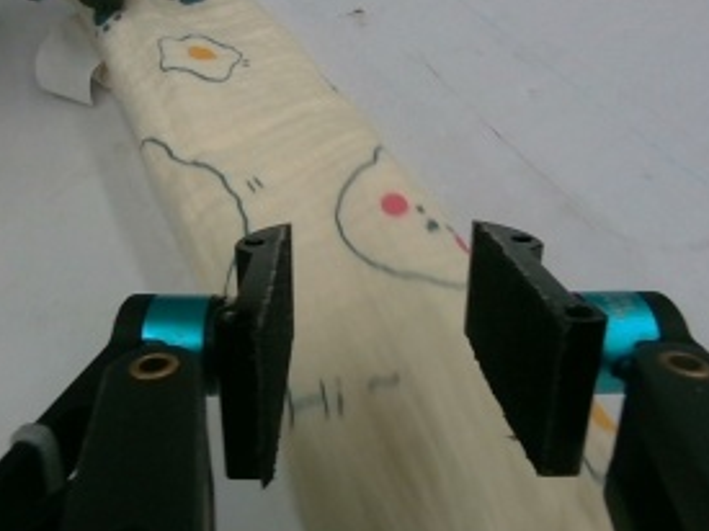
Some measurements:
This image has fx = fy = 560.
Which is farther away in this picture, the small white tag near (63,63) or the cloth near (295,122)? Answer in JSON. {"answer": "small white tag"}
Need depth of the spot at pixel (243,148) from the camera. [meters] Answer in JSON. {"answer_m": 0.18}
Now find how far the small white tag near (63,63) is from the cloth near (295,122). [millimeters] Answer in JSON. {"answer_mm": 132}
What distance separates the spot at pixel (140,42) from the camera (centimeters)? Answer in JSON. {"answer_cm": 22}
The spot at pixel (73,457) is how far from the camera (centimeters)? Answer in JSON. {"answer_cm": 6}
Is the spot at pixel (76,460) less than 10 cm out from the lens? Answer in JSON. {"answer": true}
